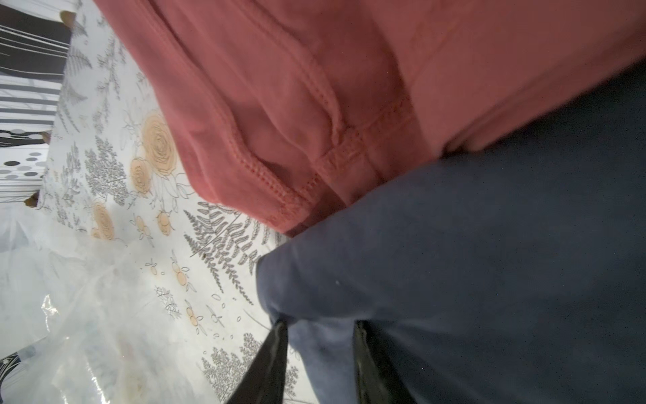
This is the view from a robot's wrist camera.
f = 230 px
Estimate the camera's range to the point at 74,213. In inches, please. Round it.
11 in
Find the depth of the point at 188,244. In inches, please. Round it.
7 in
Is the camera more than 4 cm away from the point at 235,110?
yes
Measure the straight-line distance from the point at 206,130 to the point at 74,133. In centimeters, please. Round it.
24 cm
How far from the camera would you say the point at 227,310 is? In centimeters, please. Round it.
16 cm
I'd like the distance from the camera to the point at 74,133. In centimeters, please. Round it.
22 cm
